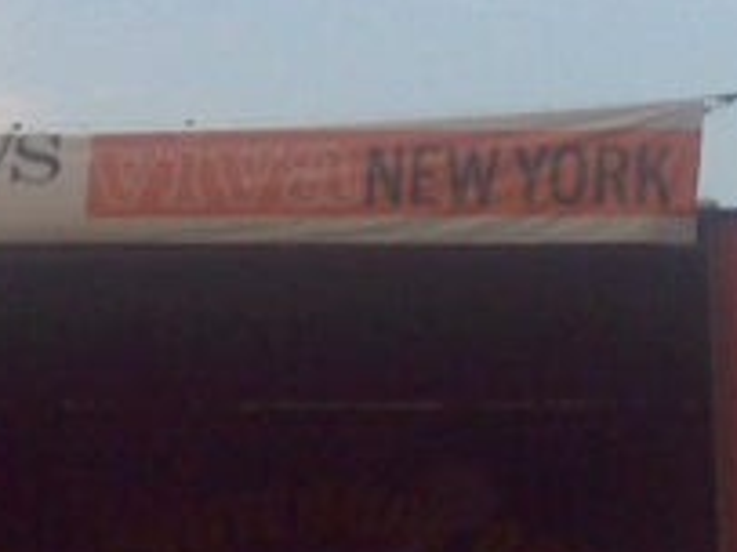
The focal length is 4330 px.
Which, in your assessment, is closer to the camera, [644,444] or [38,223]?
[38,223]

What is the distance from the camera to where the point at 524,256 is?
25.3 metres

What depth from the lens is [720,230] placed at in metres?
24.3

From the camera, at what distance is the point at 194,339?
29739 millimetres

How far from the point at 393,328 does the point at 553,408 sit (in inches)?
94.2

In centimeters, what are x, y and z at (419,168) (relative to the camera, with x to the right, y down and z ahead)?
(29, -60, 2450)

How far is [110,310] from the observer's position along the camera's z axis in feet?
93.0

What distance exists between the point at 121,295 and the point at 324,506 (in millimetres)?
4555

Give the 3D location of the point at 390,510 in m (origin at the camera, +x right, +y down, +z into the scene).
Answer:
(0.16, 1.72, 31.77)

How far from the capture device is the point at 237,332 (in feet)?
95.7

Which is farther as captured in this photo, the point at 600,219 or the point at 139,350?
the point at 139,350

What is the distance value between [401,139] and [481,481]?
7.34 meters

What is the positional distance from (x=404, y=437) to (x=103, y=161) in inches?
282

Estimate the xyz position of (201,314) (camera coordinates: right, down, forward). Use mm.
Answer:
(-1096, 250, 28447)

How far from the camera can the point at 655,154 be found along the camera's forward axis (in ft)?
79.2

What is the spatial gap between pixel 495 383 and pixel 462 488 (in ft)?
4.64

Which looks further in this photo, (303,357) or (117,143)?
(303,357)

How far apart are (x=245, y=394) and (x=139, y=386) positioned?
2.49ft

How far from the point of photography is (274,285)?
27081 millimetres

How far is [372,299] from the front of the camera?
1091 inches

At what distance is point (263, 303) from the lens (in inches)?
1097
